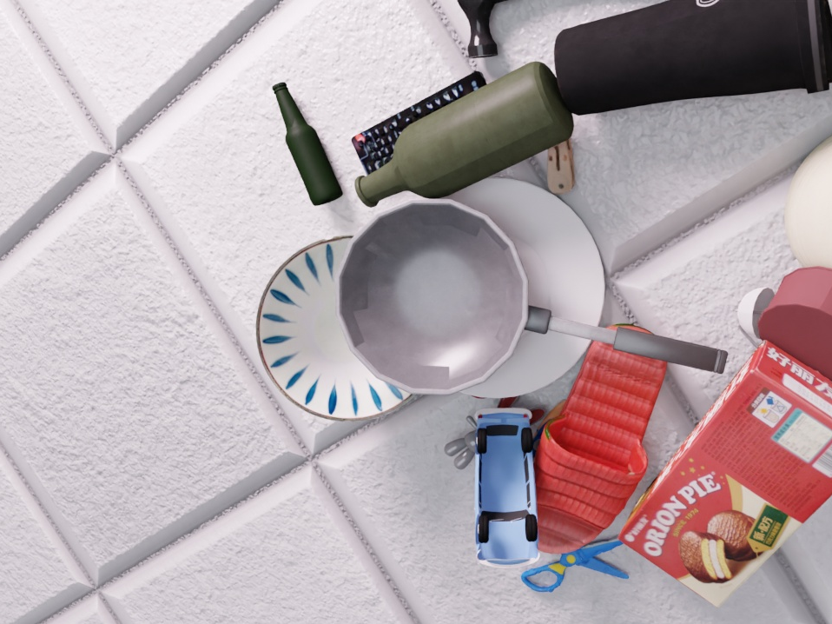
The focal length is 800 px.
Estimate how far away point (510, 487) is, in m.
0.712
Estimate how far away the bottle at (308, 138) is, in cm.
79.3
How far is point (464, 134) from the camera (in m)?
0.673
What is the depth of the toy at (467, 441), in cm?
80.4
